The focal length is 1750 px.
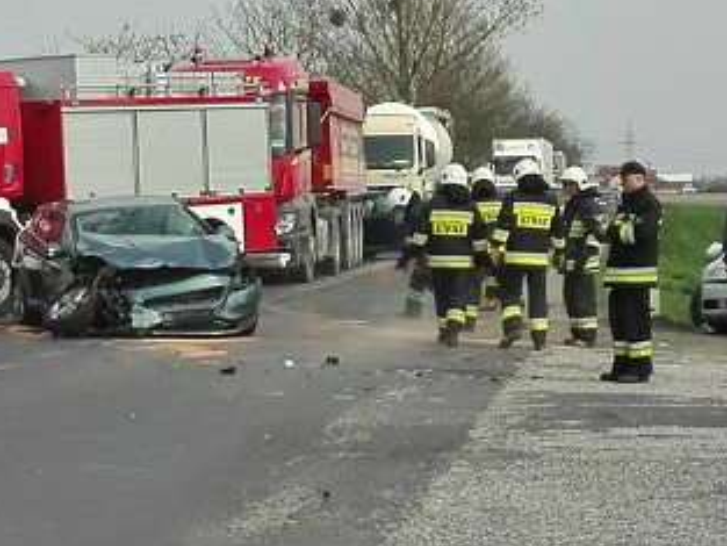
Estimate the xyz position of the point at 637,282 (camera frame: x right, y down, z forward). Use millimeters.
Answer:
(2201, 72, 14272)

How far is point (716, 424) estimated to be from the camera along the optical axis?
11551 millimetres

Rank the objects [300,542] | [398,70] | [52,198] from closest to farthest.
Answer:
[300,542] → [52,198] → [398,70]

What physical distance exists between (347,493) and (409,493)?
32cm

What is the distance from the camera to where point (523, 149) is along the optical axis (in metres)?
52.1

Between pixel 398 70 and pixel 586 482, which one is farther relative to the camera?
pixel 398 70

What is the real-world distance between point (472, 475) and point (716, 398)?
4.12 metres

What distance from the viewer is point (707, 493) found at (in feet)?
29.4

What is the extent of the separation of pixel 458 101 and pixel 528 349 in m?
46.3

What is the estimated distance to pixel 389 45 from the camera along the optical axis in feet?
182

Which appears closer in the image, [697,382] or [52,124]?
[697,382]

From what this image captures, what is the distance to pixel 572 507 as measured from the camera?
858cm

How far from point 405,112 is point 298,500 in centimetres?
3051

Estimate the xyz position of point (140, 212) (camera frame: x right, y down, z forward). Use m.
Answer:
(-2.37, -0.64, 18.51)

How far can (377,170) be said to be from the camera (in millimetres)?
38375

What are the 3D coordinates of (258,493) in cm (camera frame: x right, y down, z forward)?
(-54, 113, 899)

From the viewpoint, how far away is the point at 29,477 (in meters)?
9.42

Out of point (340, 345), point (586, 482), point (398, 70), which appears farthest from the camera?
point (398, 70)

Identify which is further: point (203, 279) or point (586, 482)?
point (203, 279)

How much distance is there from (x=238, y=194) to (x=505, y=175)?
2527 centimetres

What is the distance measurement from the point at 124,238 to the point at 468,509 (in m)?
9.73

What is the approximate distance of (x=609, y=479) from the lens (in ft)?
30.7

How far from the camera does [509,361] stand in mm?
15883
